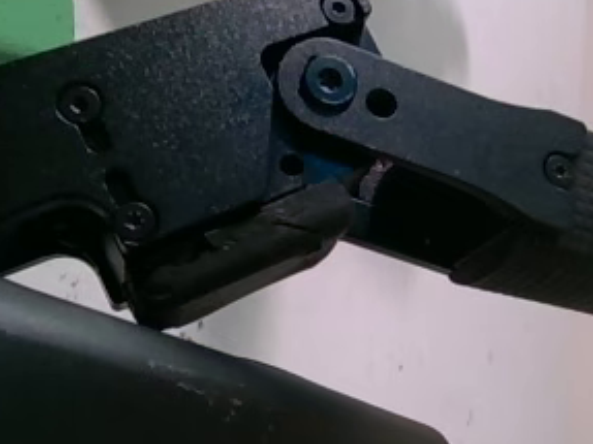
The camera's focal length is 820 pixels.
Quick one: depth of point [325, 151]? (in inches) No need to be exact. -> The camera is 4 inches from point [325, 151].
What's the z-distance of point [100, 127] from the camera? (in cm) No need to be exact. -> Roughly 8 centimetres.
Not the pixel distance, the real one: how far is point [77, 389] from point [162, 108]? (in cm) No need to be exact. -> The distance is about 3 centimetres.
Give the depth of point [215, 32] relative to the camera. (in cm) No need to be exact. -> Roughly 9 centimetres.
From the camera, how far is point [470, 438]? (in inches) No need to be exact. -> Depth: 17 inches.
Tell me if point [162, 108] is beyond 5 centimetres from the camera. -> yes
